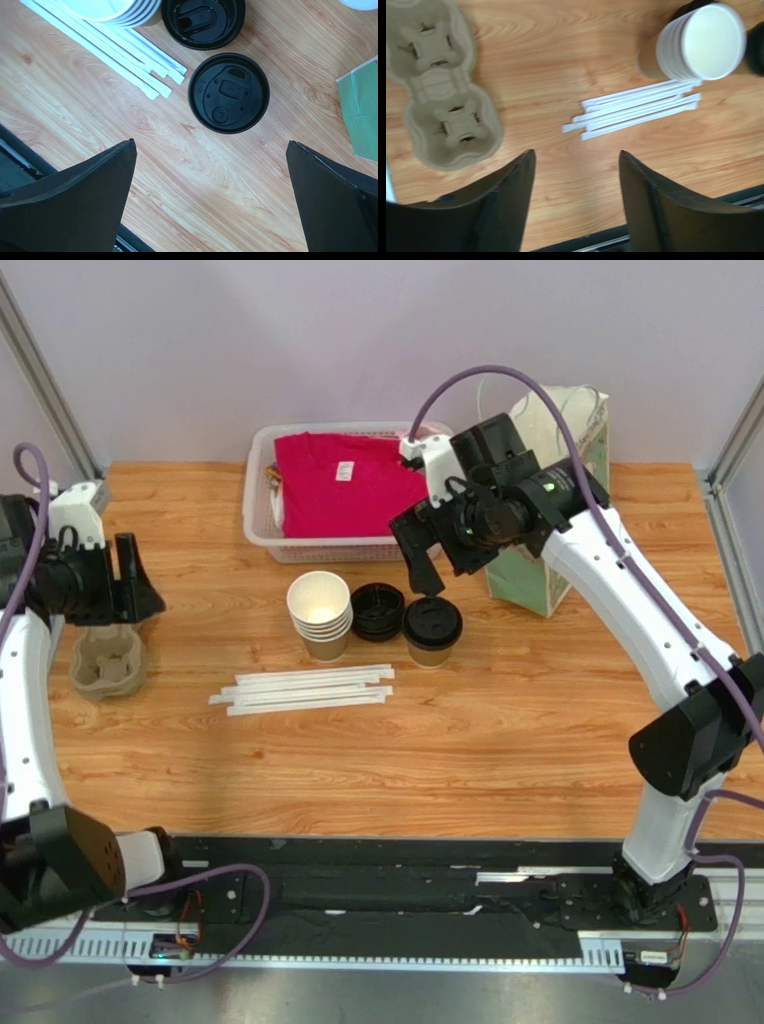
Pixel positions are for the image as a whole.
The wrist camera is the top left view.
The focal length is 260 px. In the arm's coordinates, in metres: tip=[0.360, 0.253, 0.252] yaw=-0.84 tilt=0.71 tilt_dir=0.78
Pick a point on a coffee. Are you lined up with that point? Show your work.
Coffee: pixel (229, 93)
Where the gripper would land if it went straight down: (217, 110)
Gap right in the image ≈ 0.012 m
Gap up in the image ≈ 0.019 m
Image right, in the arm's axes = (cos(yaw), sin(yaw)) = (cos(-0.84), sin(-0.84)) = (0.667, -0.745)
Image up, in the arm's axes = (-sin(yaw), cos(yaw)) = (0.745, 0.667)
Move = gap right · image right + gap up · image up = 0.012 · (0.667, -0.745) + 0.019 · (0.745, 0.667) = (0.022, 0.004) m
New position = tip + move = (0.360, 0.253) + (0.022, 0.004) = (0.382, 0.257) m
Distance to move = √(0.022² + 0.004²) = 0.022 m
Lined up (within 0.02 m)? 0.022 ≥ 0.02, so no
